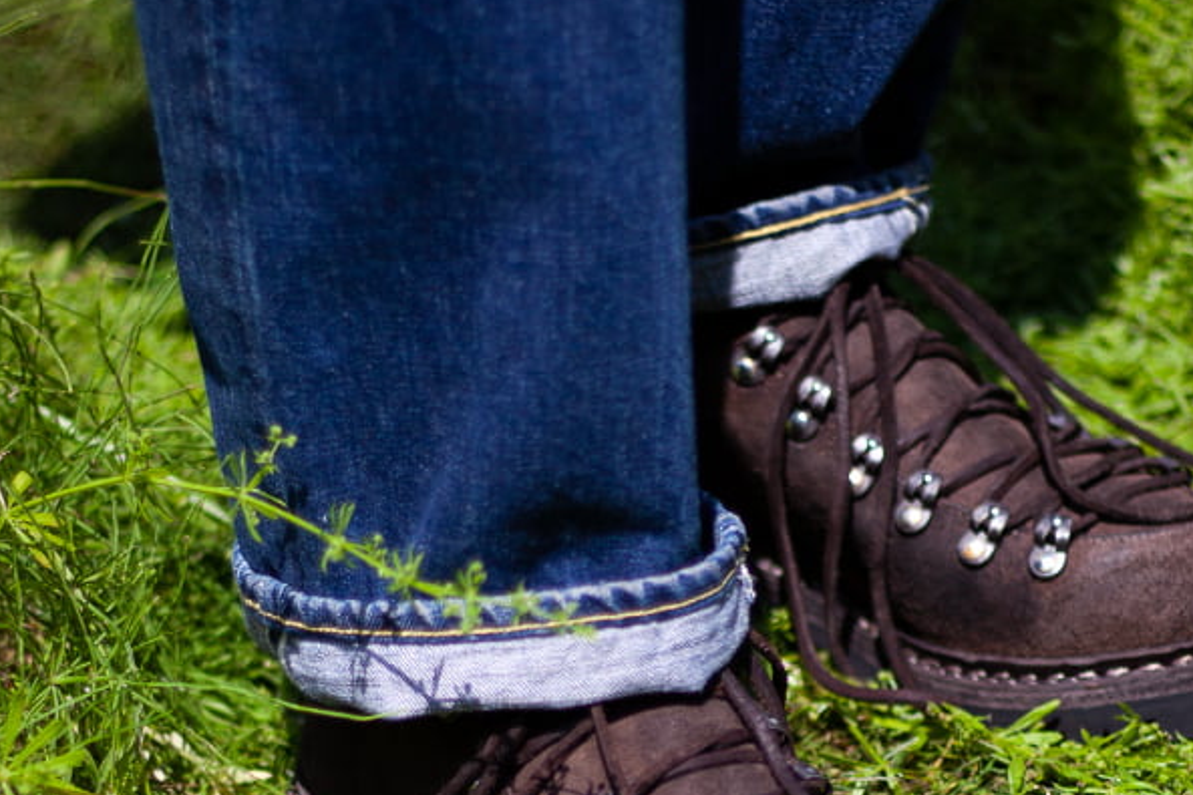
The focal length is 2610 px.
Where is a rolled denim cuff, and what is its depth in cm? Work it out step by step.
Pixel: (509, 639)
Edge pixels: (272, 655), (745, 622)
Span in the image = sqrt((745 - 272)^2 + (655 - 622)^2) = 474 px
True span ≈ 15.3 cm
Distance from the camera = focal length * true span / span in the image = 2610 * 15.3 / 474 = 84.2 cm
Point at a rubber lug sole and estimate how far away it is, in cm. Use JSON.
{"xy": [1119, 685], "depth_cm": 101.1}
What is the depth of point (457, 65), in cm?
77.7
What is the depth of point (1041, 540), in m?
1.020
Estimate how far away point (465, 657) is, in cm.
83.4
